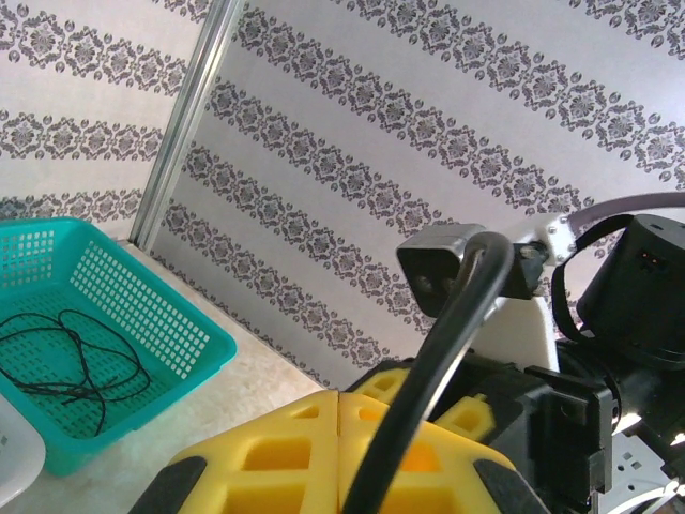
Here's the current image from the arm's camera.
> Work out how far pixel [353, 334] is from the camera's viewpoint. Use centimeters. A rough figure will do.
80 cm
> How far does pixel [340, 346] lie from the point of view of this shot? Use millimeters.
819 mm
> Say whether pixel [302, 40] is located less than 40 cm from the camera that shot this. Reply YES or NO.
NO
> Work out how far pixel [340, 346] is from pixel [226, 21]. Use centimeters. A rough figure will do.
63 cm
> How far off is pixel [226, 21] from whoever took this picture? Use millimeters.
734 mm
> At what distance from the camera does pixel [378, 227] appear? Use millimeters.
744 mm
